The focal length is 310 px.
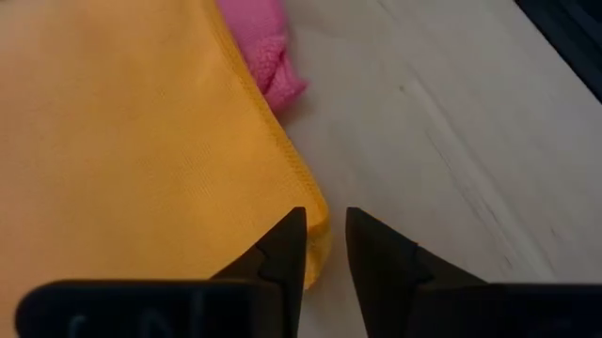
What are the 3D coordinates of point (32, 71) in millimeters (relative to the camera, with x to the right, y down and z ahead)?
(-149, -55, 165)

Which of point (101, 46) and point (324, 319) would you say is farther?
point (101, 46)

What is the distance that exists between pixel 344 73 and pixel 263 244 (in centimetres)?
9.9

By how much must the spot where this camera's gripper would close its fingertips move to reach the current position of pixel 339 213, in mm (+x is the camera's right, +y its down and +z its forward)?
(5, -1, 23)

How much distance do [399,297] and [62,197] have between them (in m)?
0.17

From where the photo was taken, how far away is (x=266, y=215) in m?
0.13

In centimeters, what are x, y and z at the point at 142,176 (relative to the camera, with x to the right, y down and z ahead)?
(-7.9, 0.2, 14.8)

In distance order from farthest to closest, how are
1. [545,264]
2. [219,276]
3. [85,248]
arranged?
[85,248], [545,264], [219,276]

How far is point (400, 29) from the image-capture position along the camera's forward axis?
0.14 metres

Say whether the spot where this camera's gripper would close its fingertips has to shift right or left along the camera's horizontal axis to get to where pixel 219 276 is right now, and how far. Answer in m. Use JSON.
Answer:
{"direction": "left", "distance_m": 0.027}

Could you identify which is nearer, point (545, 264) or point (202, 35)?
point (545, 264)

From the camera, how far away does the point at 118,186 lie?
0.15 m

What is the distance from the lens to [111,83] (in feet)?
0.52

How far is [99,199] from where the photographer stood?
0.15 metres

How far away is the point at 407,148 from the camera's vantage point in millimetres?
134

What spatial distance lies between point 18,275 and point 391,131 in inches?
7.44

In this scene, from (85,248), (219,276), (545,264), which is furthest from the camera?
(85,248)

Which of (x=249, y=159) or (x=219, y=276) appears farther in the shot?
(x=249, y=159)

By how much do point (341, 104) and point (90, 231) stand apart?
0.445 ft

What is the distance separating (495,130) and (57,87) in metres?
0.22

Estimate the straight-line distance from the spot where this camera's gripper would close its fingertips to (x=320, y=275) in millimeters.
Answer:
32

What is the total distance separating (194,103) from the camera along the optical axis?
0.486 ft

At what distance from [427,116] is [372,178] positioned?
0.123 feet

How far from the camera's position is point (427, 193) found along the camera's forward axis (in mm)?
129

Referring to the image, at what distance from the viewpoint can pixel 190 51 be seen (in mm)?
150

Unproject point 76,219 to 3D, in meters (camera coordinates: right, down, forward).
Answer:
(-0.112, 0.024, 0.149)

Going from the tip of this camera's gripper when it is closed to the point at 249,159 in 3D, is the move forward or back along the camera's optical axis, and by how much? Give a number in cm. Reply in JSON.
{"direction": "forward", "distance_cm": 2.9}
